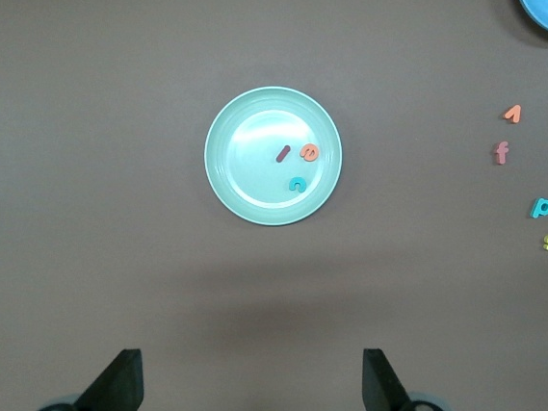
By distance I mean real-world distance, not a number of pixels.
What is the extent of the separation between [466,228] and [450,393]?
0.271m

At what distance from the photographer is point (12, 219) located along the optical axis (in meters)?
0.575

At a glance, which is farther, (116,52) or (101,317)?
(101,317)

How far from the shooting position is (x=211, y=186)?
54.3 centimetres

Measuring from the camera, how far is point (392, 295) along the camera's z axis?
579mm

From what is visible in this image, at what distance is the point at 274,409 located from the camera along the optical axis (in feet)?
1.960

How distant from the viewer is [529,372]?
0.588 meters

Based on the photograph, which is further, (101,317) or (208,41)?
(101,317)

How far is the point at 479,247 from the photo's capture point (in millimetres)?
572

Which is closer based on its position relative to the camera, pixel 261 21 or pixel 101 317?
pixel 261 21

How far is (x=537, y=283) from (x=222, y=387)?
528 mm

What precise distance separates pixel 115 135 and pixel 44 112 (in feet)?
0.360

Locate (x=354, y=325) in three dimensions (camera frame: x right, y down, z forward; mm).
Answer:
(128, 191, 584)

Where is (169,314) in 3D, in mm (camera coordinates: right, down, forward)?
(-164, 172, 585)

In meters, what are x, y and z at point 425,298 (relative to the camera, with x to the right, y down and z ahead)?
(0.238, 0.147, 0.579)

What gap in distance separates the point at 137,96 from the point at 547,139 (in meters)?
0.618

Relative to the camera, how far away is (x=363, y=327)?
0.584 meters

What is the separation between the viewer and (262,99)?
0.546 metres

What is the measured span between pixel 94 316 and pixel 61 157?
0.828 ft

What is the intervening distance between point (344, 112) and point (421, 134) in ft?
0.396

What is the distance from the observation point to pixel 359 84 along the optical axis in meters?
0.552
